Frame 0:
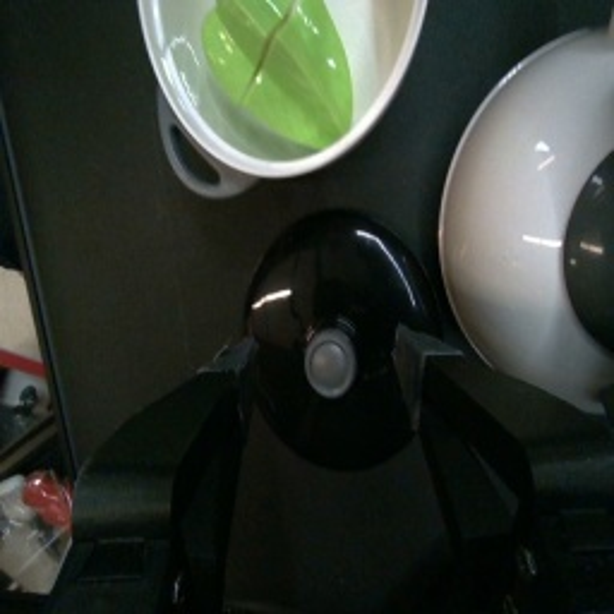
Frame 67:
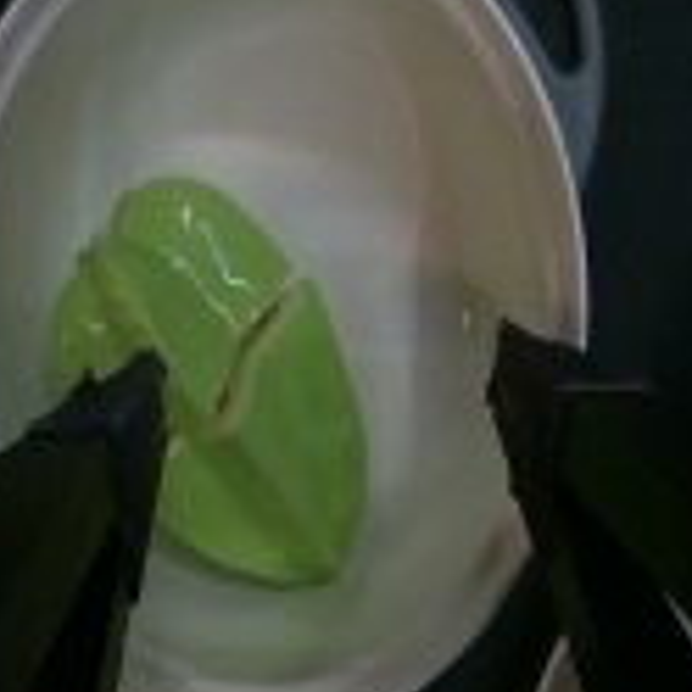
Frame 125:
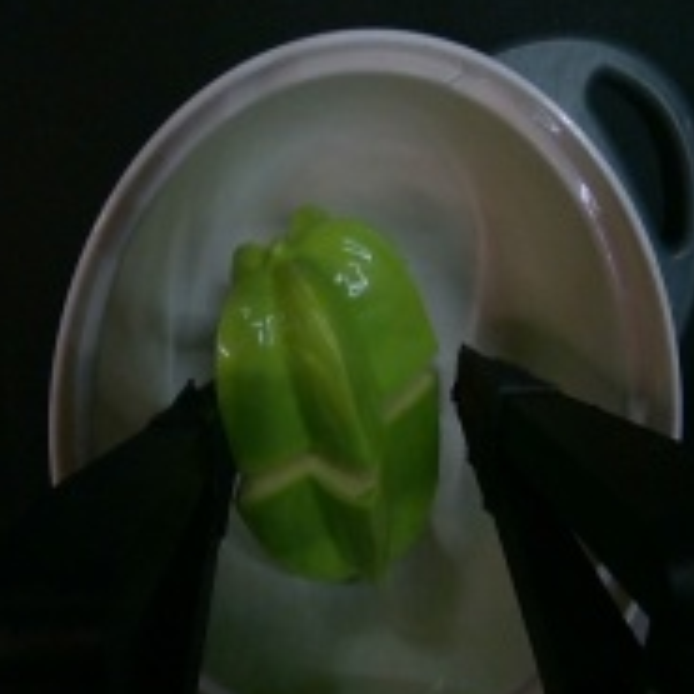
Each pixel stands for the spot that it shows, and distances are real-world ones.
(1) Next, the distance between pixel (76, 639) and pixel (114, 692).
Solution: It's about 0.3 inches.
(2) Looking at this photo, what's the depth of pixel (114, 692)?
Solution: Roughly 2.8 inches from the viewpoint.
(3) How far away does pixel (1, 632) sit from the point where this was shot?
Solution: 2.7 inches from the camera.
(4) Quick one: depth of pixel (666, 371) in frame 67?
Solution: About 8.9 inches from the camera.
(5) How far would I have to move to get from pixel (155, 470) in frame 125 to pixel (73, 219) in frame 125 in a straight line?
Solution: 3.3 inches
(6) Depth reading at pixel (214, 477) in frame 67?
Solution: It's roughly 7.4 inches from the lens.
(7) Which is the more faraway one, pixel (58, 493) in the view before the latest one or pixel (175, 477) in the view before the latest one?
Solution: I think pixel (175, 477) in the view before the latest one.
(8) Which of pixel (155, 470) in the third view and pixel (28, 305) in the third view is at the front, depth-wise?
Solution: Closer: pixel (155, 470) in the third view
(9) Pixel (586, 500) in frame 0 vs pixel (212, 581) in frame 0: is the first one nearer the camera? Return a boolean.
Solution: True
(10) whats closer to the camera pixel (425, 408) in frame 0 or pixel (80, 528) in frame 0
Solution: Should be pixel (80, 528) in frame 0.
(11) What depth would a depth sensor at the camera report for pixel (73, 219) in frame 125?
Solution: Depth: 6.1 inches.
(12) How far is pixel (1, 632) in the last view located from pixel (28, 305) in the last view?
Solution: Just about 4.3 inches.
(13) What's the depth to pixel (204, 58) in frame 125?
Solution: 5.9 inches, roughly.
